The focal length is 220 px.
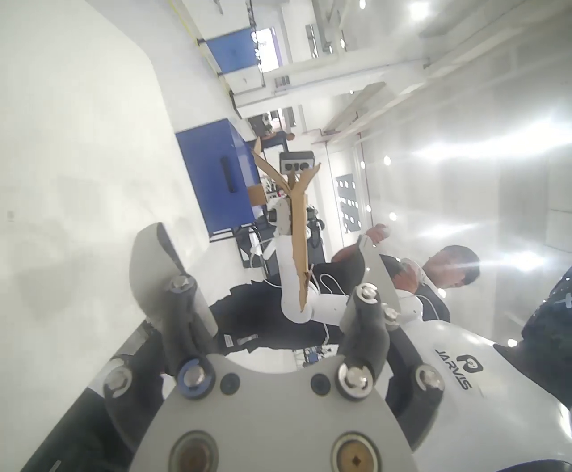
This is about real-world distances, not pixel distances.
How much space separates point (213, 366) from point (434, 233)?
21.027 feet

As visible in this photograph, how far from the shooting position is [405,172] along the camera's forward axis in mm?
5694

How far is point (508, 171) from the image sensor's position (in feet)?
11.532

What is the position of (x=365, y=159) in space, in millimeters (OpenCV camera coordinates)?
(2957, -2571, 7119)

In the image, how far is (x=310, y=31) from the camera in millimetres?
5443

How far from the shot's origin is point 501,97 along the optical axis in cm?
334.5

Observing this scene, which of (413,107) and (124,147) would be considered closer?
(124,147)

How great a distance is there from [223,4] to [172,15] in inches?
35.30

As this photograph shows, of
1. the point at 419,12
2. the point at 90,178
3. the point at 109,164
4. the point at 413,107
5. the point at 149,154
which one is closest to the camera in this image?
the point at 90,178

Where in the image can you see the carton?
[298, 241]

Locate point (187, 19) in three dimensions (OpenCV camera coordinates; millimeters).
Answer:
(-1463, -3506, 3212)

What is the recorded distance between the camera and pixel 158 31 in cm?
226.8

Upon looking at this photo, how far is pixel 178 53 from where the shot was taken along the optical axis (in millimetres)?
2795

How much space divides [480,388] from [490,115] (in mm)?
5475

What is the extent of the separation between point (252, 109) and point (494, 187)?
6034 mm

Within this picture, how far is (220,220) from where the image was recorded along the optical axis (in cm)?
85.2

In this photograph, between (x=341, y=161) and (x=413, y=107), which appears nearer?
(x=413, y=107)

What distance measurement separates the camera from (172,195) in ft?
1.831
